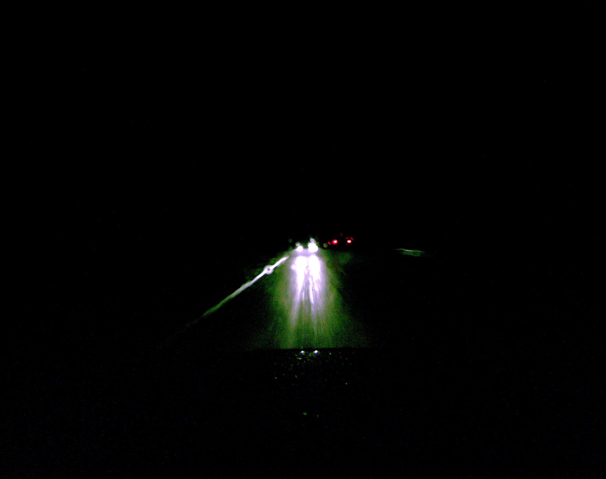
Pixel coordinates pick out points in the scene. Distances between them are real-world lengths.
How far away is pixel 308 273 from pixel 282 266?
4.11m

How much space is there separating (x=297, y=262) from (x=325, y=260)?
2263 millimetres

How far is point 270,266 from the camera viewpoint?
42.8 feet

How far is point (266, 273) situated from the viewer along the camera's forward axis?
35.9 feet

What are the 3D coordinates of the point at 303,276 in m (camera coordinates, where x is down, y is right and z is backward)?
(1.60, -0.05, -9.86)

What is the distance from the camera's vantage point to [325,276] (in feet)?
30.9

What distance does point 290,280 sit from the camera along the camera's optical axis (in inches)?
357

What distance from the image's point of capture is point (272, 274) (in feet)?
36.1

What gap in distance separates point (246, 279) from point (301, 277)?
102 inches

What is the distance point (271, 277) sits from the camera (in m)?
10.1

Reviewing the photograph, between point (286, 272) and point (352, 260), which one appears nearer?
point (286, 272)

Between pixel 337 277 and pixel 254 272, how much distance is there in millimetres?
4034

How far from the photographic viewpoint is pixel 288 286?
25.8ft

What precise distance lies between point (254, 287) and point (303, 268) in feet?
16.1

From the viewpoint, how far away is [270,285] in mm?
8074

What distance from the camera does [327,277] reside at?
929 cm

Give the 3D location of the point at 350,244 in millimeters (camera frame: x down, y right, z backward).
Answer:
(237, 4895, -22673)

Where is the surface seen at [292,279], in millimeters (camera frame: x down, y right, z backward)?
(1648, -538, -9447)

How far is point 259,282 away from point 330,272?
3.63 meters
